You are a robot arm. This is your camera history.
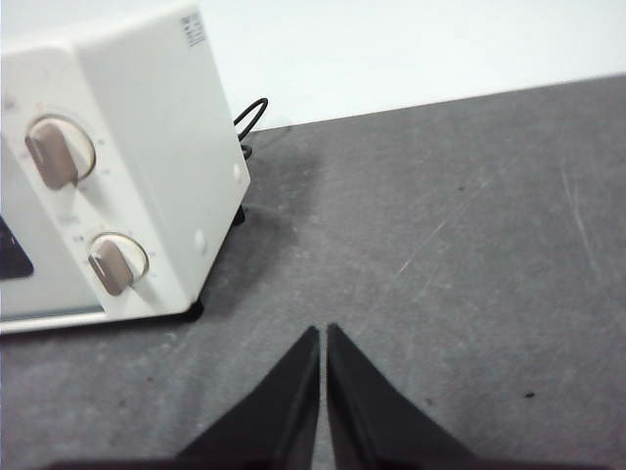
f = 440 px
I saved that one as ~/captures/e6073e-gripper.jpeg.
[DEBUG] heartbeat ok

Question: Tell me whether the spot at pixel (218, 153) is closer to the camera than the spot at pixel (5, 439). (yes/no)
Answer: No

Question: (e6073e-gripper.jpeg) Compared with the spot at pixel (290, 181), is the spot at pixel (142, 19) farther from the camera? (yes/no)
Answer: No

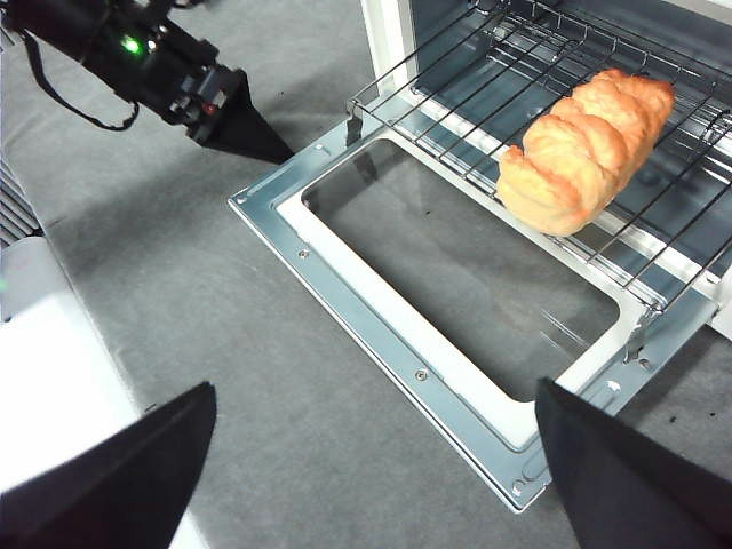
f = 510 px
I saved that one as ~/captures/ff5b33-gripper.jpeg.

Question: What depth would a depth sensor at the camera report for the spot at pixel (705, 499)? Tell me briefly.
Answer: 72 mm.

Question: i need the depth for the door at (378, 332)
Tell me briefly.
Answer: Depth: 317 mm.

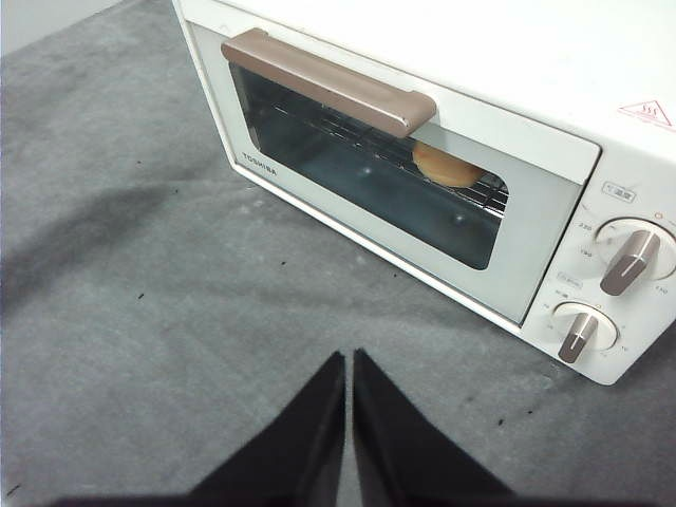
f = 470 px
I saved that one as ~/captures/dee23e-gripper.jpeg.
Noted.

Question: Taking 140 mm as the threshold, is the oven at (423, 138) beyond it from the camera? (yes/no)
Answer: Yes

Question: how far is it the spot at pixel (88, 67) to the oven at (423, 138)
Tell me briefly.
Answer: Looks like 550 mm.

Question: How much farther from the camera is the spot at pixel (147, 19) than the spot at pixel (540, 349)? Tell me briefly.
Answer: Looks like 362 mm.

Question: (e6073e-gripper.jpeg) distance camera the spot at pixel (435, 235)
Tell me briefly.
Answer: Estimated at 375 mm.

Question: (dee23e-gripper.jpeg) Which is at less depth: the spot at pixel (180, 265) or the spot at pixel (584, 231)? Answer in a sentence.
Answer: The spot at pixel (584, 231) is in front.

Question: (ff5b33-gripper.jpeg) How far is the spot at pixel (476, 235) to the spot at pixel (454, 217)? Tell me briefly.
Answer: Around 23 mm.

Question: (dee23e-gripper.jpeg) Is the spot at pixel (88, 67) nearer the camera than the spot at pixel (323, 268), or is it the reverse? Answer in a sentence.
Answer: The spot at pixel (323, 268) is closest.

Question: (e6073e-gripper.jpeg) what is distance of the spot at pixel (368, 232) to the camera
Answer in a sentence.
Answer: The spot at pixel (368, 232) sits about 398 mm away.

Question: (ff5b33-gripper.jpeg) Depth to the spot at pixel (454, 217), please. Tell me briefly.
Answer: Roughly 398 mm from the viewpoint.

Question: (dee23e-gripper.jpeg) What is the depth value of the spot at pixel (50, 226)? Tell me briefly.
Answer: About 457 mm from the camera.

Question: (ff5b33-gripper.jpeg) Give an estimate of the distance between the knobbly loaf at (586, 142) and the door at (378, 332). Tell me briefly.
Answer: Approximately 157 mm.

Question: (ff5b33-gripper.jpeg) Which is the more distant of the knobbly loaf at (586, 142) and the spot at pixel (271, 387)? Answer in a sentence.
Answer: The spot at pixel (271, 387) lies farther out.

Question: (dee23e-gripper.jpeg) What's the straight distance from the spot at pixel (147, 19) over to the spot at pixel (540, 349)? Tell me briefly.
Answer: Just about 683 mm.

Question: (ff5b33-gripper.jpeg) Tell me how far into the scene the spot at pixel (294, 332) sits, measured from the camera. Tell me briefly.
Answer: Somewhere near 368 mm.

